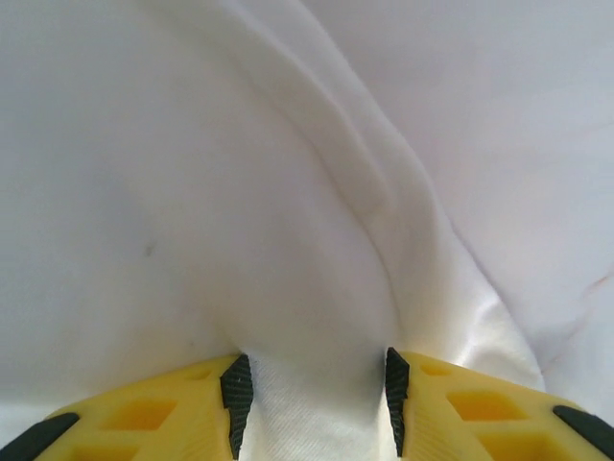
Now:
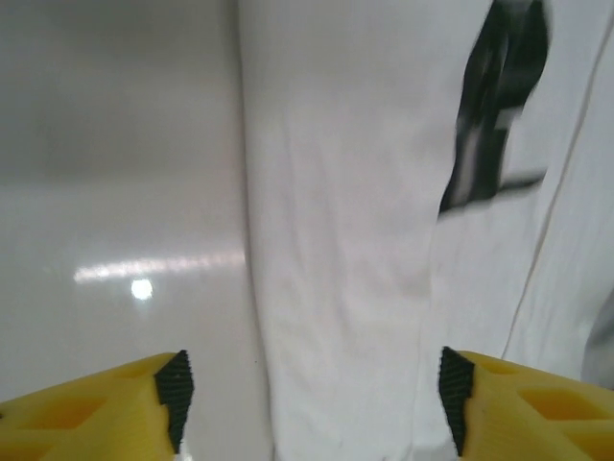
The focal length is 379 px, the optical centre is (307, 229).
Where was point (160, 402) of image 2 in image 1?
on the gripper
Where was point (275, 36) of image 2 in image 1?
out of view
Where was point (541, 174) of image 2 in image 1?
out of view
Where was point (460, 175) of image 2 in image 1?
out of view
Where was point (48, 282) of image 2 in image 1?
out of view
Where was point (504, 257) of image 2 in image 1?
out of view
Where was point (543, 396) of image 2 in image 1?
on the gripper
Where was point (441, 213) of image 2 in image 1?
out of view
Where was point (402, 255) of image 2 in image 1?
out of view
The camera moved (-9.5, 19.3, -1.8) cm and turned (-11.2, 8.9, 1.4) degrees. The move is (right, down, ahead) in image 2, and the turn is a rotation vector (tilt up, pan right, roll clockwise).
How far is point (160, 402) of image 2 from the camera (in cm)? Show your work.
Same point in image 1: it moves with the camera, so can't triangulate
Depth by eye ≈ 7.9 cm
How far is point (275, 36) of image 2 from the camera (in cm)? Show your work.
Same point in image 1: out of view, so can't triangulate
Depth by eye ≈ 12.9 cm
